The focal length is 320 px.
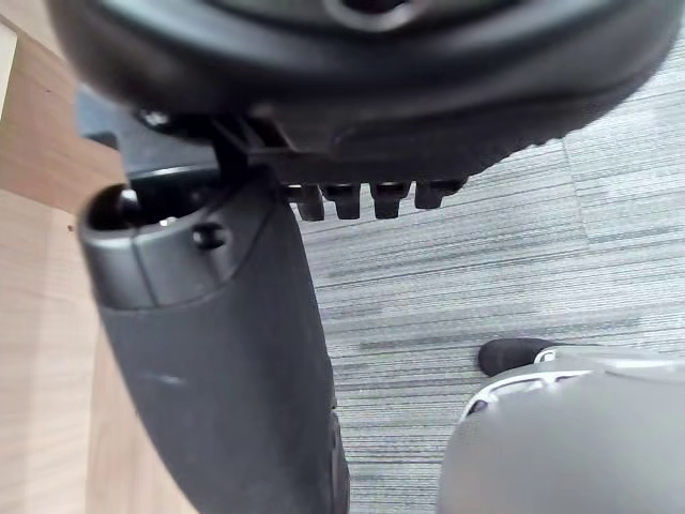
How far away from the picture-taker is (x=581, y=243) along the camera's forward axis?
0.523 m

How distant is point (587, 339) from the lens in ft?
1.638

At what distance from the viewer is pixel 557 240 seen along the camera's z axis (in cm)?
53.3

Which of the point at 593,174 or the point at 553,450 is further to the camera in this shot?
the point at 593,174

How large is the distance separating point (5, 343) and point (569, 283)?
3.018 feet

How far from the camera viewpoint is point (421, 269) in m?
0.584

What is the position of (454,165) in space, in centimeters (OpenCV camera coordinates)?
(2.2, -2.0, 6.6)

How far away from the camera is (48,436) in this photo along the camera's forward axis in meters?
0.554

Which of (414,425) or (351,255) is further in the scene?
(351,255)

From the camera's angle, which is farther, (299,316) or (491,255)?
(491,255)

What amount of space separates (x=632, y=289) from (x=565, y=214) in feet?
0.490

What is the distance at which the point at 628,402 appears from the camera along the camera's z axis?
0.189 m

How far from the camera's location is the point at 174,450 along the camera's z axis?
61mm

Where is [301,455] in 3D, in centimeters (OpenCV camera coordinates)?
(-1.0, 4.1, 6.8)

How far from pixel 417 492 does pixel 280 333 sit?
59.7 cm

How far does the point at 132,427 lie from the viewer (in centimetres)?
59.4

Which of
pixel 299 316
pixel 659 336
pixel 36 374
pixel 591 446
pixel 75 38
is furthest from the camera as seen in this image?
pixel 36 374

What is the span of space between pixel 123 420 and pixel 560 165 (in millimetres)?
914

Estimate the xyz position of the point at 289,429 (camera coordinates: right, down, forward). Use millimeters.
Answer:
(-12, 33, 64)

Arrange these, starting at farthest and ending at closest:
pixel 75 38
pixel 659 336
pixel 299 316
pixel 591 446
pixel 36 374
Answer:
pixel 36 374, pixel 659 336, pixel 591 446, pixel 299 316, pixel 75 38

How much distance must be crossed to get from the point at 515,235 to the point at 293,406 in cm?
57.6

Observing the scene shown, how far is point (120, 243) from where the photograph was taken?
0.043 metres

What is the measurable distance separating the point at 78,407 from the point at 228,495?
0.775 meters
